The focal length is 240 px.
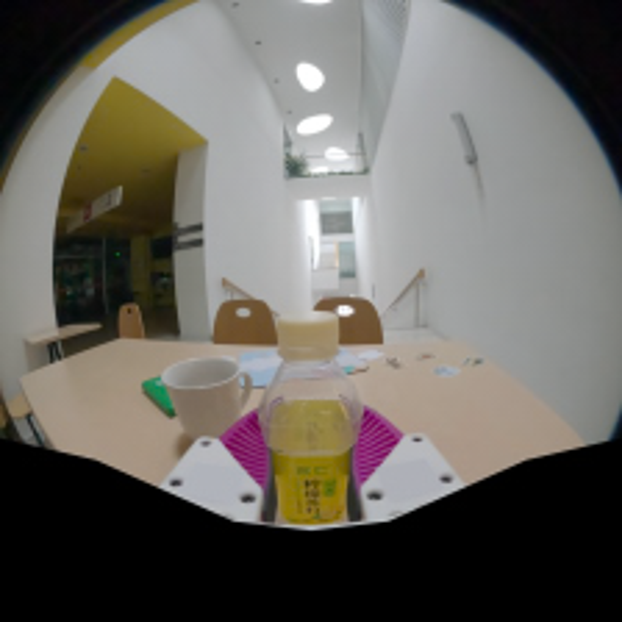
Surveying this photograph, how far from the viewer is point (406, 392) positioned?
1.166 feet

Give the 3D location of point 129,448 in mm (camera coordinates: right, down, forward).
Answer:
(-231, 176, 197)

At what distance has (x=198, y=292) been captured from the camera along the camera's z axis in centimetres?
369.4

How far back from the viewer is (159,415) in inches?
11.55

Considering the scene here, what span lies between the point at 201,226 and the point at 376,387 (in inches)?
153.44

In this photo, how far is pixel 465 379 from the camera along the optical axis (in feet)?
1.206

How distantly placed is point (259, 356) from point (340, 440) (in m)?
0.491

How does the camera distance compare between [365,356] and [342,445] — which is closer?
[342,445]

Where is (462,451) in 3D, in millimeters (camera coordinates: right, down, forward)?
(167, 156, 194)

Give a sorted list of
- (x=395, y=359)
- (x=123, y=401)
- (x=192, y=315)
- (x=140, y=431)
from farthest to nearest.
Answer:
1. (x=192, y=315)
2. (x=395, y=359)
3. (x=123, y=401)
4. (x=140, y=431)

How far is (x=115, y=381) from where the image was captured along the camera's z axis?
1.244 ft

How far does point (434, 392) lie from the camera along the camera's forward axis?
0.341 metres

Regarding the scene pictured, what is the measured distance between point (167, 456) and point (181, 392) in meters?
0.095

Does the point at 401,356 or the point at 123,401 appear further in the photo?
the point at 401,356

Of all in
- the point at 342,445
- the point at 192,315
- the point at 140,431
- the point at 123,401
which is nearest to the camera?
the point at 342,445

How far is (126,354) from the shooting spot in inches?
22.36

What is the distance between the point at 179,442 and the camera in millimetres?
237

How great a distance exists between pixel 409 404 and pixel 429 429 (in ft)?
0.234

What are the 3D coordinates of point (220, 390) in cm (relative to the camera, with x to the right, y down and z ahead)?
(-9.4, 8.3, 23.1)

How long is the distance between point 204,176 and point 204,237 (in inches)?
42.26

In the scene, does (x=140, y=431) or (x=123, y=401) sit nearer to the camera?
(x=140, y=431)

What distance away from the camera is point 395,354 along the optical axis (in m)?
0.542

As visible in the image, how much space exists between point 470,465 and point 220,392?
0.908ft
